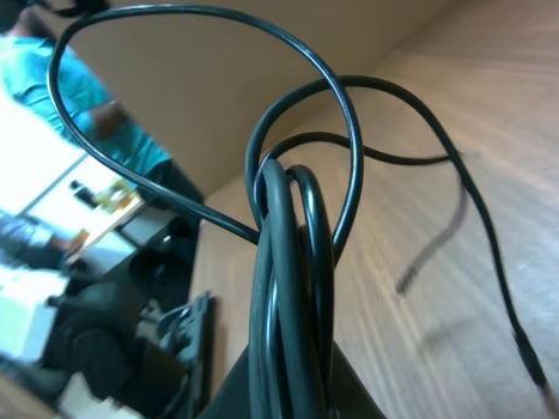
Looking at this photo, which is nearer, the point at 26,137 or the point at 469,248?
the point at 469,248

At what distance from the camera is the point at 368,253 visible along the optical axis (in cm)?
38.5

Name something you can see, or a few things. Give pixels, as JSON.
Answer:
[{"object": "bunched cables", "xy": [292, 246]}]

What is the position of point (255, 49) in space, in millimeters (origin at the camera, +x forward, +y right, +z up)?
(753, -45, 310)

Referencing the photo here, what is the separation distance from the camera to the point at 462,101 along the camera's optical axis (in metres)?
0.465

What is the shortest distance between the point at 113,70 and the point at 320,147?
0.434m

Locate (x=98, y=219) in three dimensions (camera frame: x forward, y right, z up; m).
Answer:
(2.261, -1.033, -0.058)

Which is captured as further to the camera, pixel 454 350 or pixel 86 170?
pixel 86 170

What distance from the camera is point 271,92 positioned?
2.588 ft

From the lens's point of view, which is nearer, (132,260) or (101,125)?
(101,125)

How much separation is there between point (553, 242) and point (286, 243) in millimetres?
267

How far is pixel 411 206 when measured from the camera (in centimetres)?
39.2

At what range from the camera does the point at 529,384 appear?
0.697ft

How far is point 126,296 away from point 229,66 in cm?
53.7

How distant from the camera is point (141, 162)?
1.413 metres

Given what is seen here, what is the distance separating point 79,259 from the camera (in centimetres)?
217.2

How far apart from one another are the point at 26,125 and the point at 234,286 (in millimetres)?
2330

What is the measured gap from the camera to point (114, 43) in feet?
2.424
